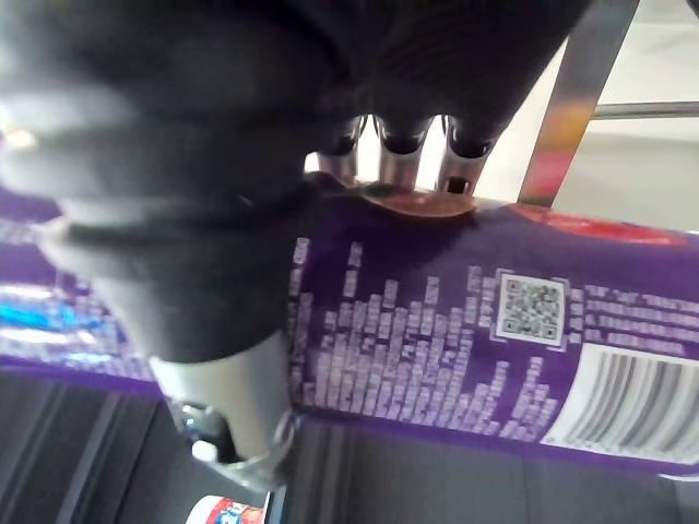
Based on this photo, what's the distance between point [446, 82] and the purple can at [459, 326] (centimetres)? Reply in plain English.
It comes to 5.4 cm.

Based on this photo, what's the distance between point [481, 93] and point [279, 478] (centimetres)? Reply in plain English.
It comes to 10.0 cm.

Based on this photo, what's the distance between point [476, 74] and point [494, 140] (centimetres)? Reply in plain English.
It comes to 3.8 cm.

